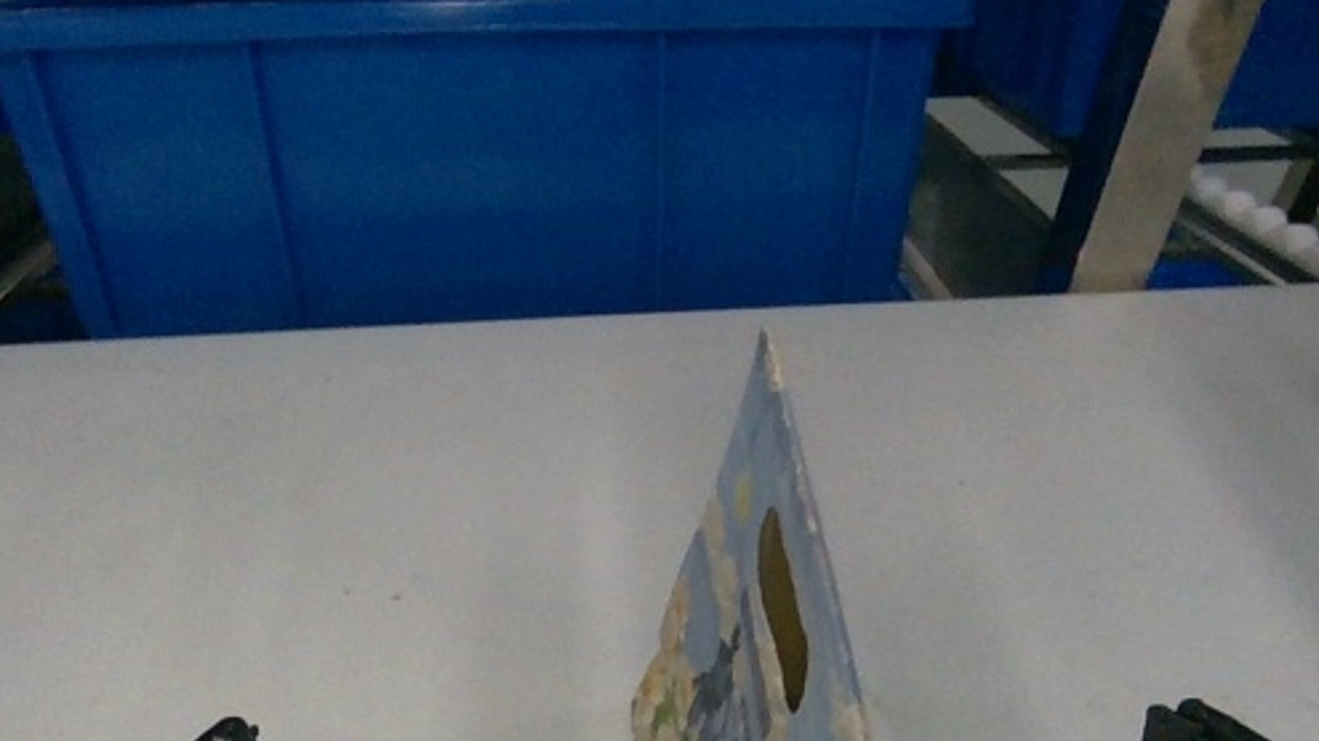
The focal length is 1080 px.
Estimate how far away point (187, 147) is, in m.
0.508
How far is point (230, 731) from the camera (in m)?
0.093
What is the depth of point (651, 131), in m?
0.513
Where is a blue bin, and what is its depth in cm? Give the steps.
Pixel: (459, 97)
Edge pixels: (11, 130), (931, 85)
Size in the image = sqrt((931 - 11)^2 + (130 - 85)^2) = 921 px
Real size: about 44.0 cm
Depth = focal length * real size / size in the image = 1080 * 44.0 / 921 = 51.6 cm
